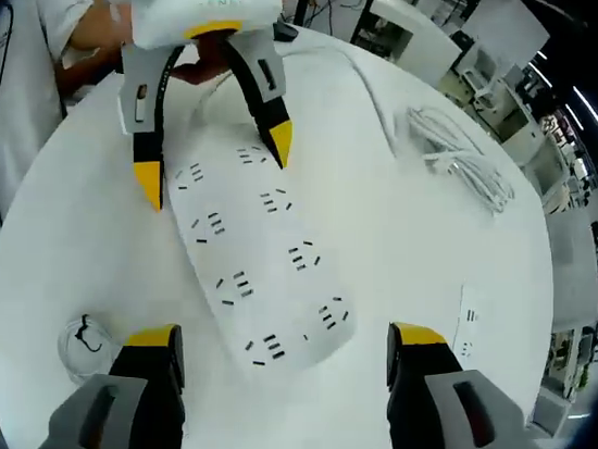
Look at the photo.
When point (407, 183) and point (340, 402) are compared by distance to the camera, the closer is point (340, 402).
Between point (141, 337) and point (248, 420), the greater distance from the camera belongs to point (248, 420).
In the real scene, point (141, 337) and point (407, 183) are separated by 0.28 metres, point to point.
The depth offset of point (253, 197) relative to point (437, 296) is -0.05 metres.
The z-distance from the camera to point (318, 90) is 0.27 metres.
